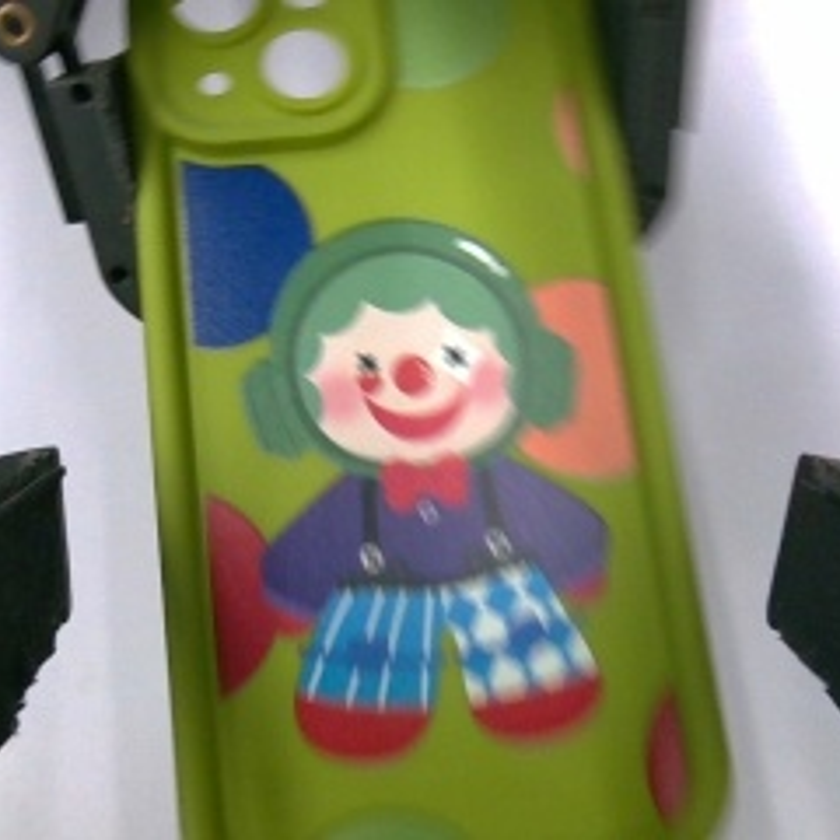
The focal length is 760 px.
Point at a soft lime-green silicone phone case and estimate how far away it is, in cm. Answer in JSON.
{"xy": [442, 680], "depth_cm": 12.2}
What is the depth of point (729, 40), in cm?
24.9
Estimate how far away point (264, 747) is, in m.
0.12
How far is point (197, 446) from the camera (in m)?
0.13
